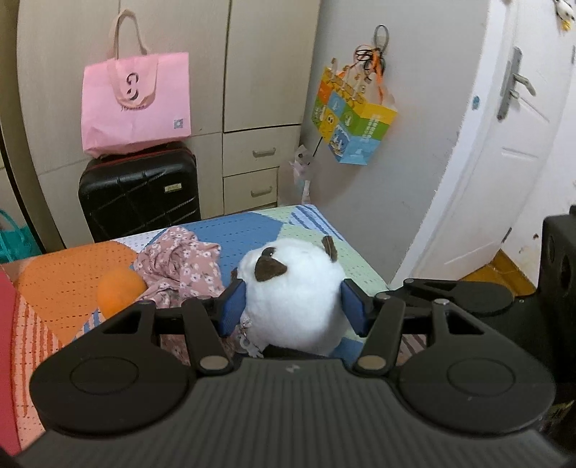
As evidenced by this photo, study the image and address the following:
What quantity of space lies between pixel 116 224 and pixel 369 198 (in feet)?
2.453

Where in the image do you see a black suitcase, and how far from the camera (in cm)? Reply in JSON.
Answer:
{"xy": [140, 190], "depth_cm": 61.2}

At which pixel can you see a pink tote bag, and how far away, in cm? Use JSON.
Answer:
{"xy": [137, 104], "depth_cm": 56.7}

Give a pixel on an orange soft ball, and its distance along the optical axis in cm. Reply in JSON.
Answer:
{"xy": [121, 292], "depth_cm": 15.0}

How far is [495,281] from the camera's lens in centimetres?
115.4

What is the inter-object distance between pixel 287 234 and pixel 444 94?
515mm

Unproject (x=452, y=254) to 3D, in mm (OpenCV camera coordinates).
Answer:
(607, 123, 875)

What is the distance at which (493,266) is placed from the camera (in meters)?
1.247

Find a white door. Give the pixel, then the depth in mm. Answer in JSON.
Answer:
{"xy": [504, 144], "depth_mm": 590}

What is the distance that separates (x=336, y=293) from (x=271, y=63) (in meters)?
0.903

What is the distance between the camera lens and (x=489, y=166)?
621mm

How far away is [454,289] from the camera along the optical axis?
150 mm

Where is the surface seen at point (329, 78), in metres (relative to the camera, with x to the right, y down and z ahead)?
(0.113, -0.423, 0.708)

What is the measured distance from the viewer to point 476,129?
50.4cm

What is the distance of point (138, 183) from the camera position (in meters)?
0.600

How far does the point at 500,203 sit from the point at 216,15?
1.201 meters

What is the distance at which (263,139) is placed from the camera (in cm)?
99.5

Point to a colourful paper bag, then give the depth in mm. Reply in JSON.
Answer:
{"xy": [353, 115], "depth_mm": 641}

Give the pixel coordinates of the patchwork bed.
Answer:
(324, 230)

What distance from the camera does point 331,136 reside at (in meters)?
0.738

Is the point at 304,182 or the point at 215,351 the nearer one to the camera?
the point at 215,351

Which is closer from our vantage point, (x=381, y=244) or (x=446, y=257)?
(x=381, y=244)

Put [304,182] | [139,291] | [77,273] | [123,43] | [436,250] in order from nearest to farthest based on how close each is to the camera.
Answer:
1. [139,291]
2. [77,273]
3. [123,43]
4. [436,250]
5. [304,182]
